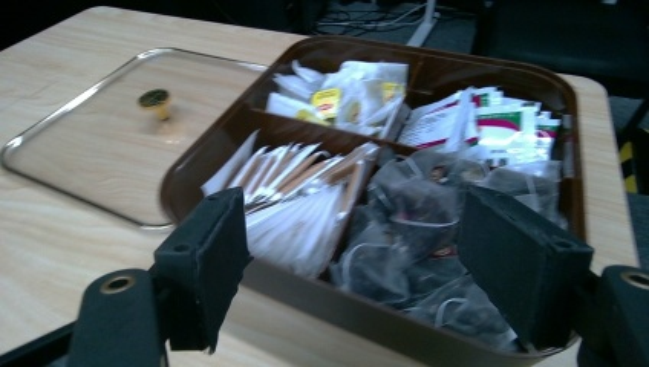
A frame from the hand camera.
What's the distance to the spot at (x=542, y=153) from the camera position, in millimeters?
244 mm.
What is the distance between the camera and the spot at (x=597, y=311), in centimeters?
6.0 cm.
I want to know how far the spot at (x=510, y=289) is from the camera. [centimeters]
7.6 cm.
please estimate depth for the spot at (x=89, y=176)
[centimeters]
31.6 cm.
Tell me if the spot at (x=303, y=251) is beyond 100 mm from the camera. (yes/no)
Yes.
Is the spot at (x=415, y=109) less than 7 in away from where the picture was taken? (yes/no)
No.
